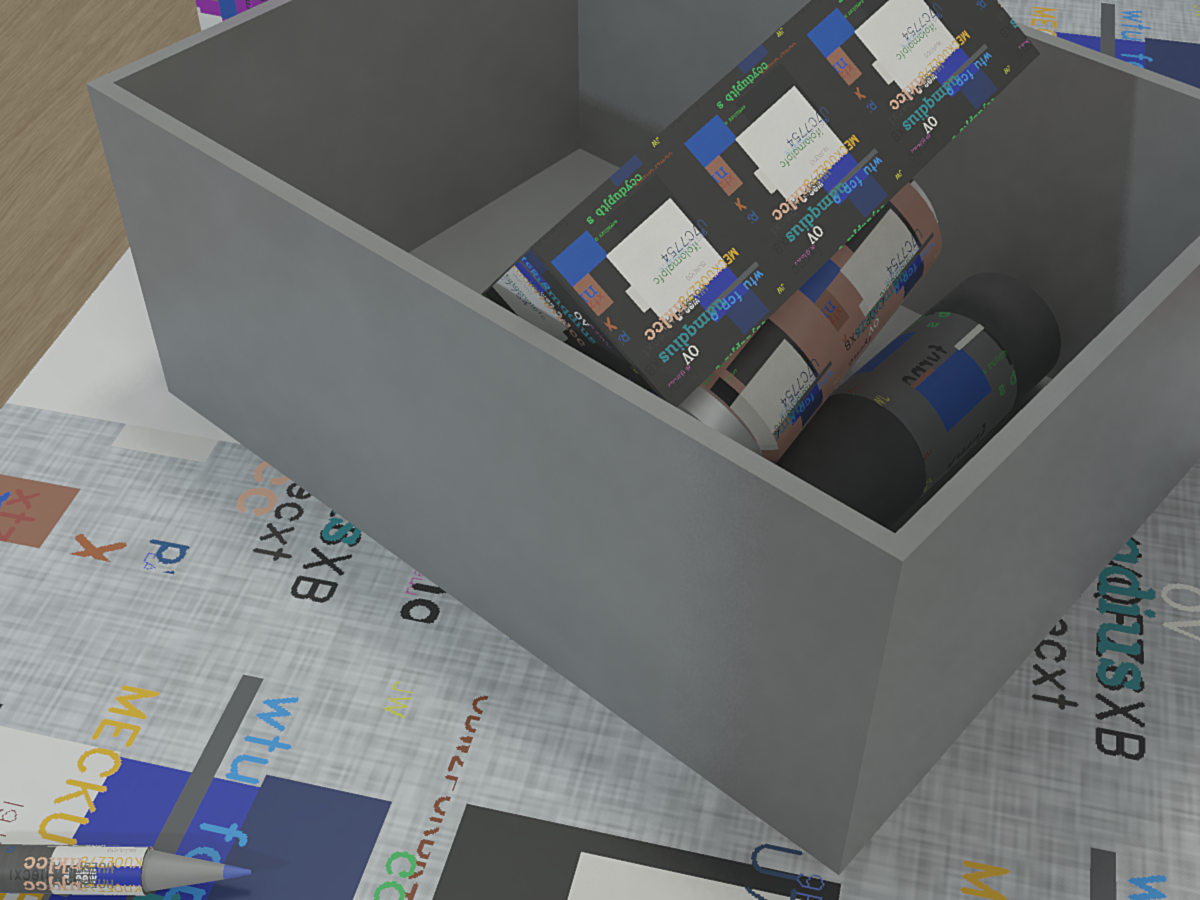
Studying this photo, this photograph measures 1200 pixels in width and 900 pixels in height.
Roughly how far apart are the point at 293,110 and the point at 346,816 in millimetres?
332

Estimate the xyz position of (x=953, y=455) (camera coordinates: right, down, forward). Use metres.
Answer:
(0.154, 0.002, 0.655)

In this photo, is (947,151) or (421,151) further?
(421,151)

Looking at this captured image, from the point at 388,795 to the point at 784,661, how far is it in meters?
0.171

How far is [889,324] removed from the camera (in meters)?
0.771

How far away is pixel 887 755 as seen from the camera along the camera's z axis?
519 mm

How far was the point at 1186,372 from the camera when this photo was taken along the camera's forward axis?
0.597m

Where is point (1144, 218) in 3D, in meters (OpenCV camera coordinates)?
(0.238, -0.101, 0.657)

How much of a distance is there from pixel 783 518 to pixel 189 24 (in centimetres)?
272.2

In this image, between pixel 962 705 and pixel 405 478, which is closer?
pixel 962 705

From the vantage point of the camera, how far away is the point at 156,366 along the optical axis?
0.753m

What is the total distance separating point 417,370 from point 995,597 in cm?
22.5

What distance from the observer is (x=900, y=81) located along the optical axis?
0.548m

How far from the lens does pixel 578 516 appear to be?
53.8 cm

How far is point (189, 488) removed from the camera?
2.267 ft

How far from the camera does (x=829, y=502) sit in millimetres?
446

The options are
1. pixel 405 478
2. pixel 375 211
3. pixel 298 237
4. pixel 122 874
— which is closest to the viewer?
pixel 122 874
